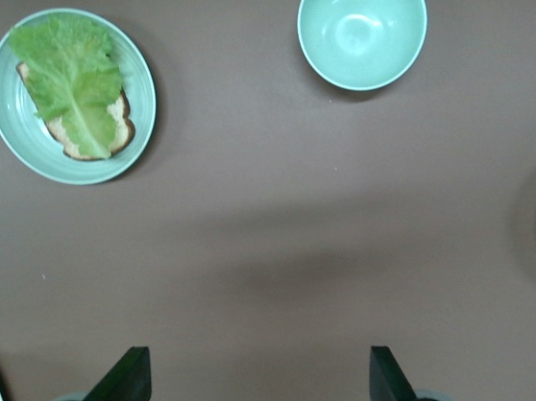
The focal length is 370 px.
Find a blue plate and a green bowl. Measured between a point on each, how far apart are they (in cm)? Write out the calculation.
Blue plate: pixel (24, 132), depth: about 45.5 cm
Green bowl: pixel (361, 27), depth: about 42.5 cm
Gap across the image: about 42.5 cm
Depth gap = 45.5 - 42.5 = 3.0 cm
Total distance = sqrt(gap across the image^2 + depth gap^2) = sqrt(42.5^2 + 3.0^2) = 42.6 cm
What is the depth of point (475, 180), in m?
0.463
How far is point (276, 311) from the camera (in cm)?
50.1
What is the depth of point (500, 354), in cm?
50.4
